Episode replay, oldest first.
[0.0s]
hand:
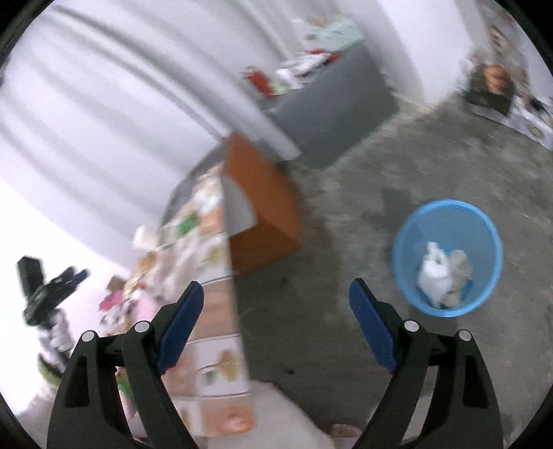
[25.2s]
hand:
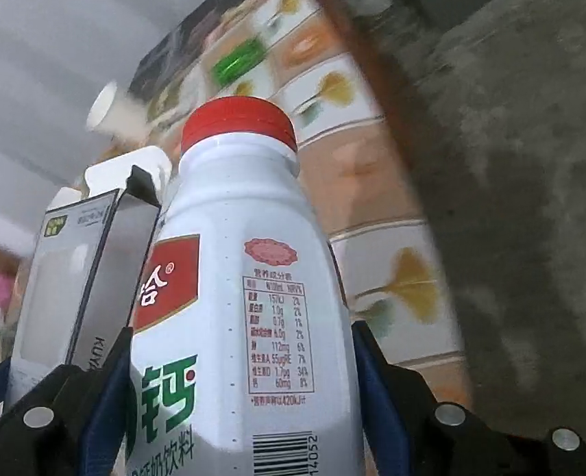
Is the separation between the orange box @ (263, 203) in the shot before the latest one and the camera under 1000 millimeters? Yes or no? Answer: Yes.
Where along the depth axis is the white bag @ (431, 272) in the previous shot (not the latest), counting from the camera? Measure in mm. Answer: 458
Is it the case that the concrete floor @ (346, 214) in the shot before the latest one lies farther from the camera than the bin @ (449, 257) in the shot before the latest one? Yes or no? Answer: Yes.
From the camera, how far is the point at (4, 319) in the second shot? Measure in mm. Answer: 1192
